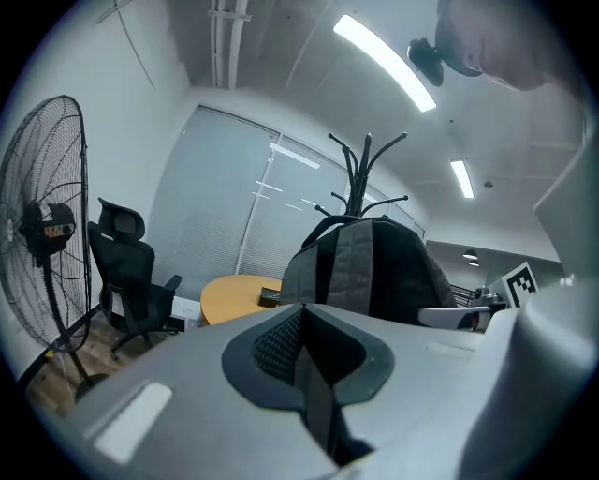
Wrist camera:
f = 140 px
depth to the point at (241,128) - 1.3 m
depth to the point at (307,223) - 1.7 m
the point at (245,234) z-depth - 1.5 m
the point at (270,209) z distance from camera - 1.5 m
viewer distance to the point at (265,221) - 1.5 m
